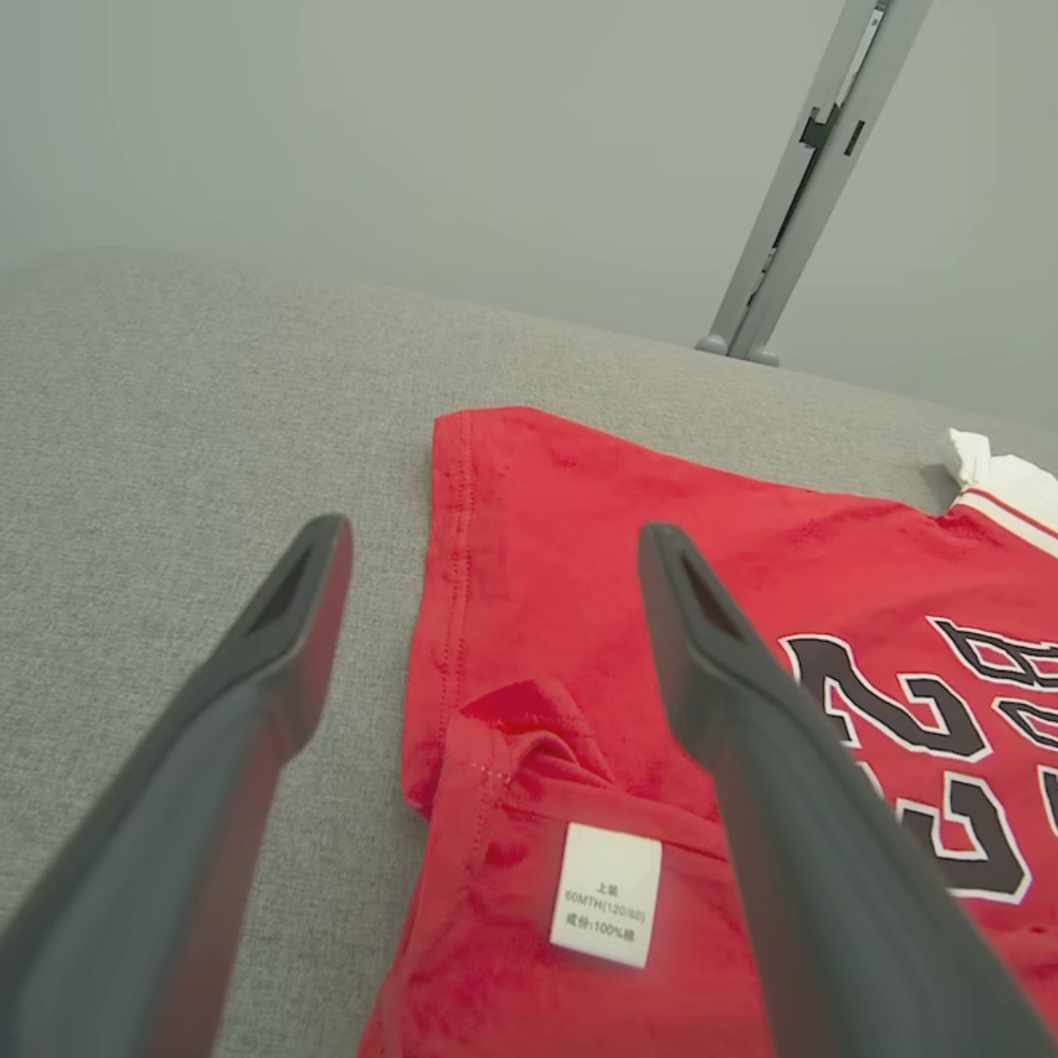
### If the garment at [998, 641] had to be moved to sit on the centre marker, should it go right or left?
Left

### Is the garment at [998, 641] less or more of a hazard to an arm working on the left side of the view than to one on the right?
Less

